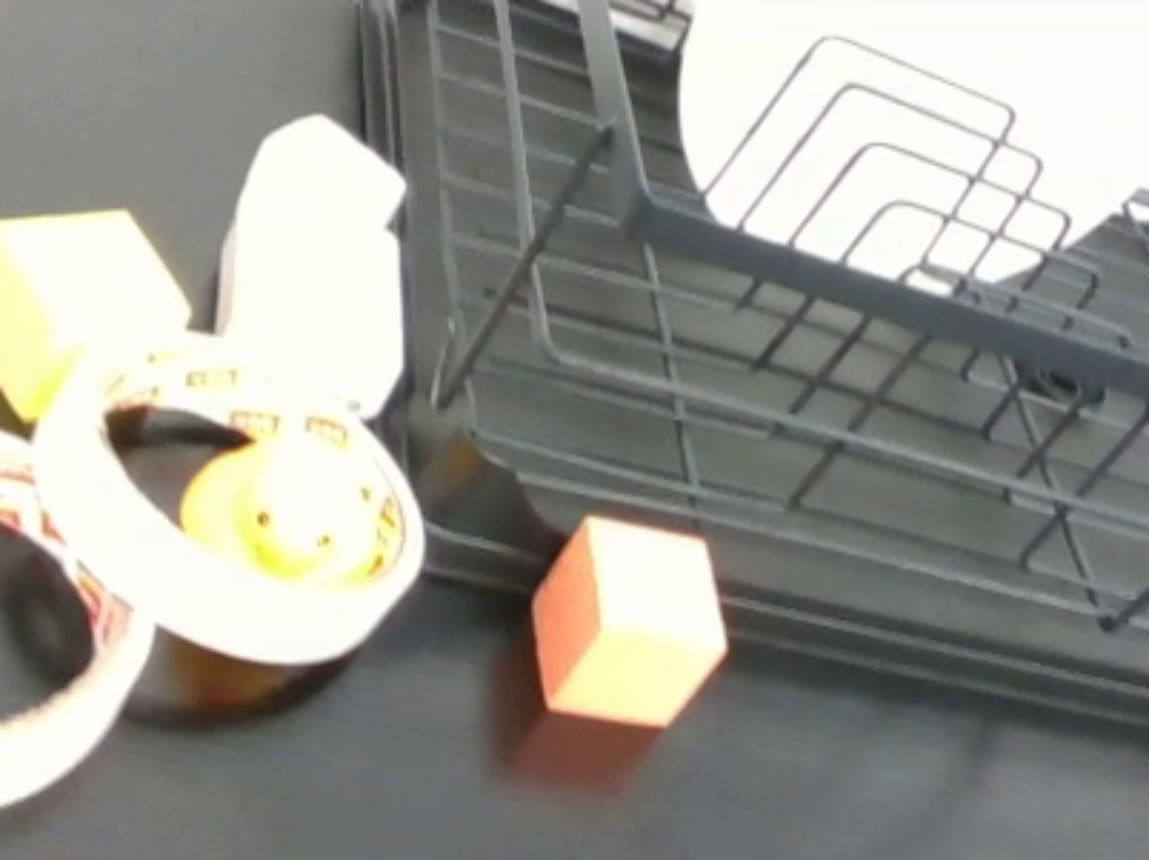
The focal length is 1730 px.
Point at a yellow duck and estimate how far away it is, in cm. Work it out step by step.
Location: (278, 507)
Opposite edges: (181, 512), (375, 512)
Size in pixels = 375 - 181 = 194 px
Real size ≈ 4.5 cm
Distance = focal length × real size / size in pixels = 1730 × 4.5 / 194 = 40.1 cm
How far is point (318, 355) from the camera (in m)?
0.464
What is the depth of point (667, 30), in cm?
69.2
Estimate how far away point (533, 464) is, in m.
0.466
